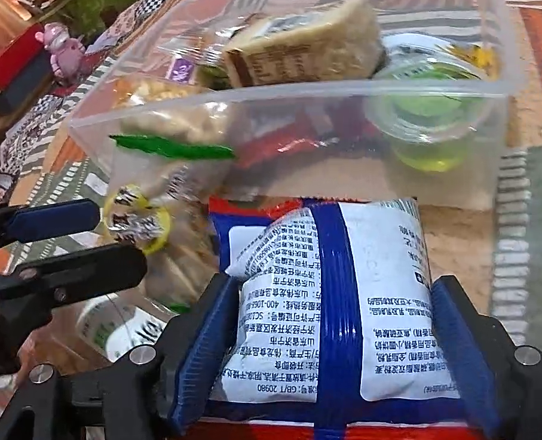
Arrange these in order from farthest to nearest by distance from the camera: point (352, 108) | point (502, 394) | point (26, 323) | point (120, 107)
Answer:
point (120, 107) → point (352, 108) → point (26, 323) → point (502, 394)

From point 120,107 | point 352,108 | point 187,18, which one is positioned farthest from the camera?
point 187,18

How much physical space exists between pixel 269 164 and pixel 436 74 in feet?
0.285

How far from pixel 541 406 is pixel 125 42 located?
2.536 ft

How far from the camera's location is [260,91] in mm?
131

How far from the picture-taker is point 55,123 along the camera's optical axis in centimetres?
48.1

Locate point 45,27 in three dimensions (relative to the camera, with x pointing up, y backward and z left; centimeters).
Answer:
(58.7, -91.2, 76.1)

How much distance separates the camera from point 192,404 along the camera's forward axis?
0.073 m

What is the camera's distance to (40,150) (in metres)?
0.468

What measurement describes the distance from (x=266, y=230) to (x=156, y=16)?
28.14 inches

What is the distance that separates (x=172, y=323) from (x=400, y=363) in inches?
2.30

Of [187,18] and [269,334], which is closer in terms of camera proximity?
[269,334]

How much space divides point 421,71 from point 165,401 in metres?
0.157

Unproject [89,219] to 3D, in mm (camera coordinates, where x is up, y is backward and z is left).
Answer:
(-1, -191, 103)

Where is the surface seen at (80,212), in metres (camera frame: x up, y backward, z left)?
(0.002, -0.187, 0.107)

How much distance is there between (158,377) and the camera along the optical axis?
7.6 cm

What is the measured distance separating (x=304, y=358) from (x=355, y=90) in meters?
0.081

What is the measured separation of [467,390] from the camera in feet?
0.231

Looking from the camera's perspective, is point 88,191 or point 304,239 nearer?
point 304,239

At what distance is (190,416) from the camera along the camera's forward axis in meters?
0.071

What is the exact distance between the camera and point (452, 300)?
88mm

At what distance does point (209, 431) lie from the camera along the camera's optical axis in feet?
0.288

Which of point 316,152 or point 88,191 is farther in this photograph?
point 88,191
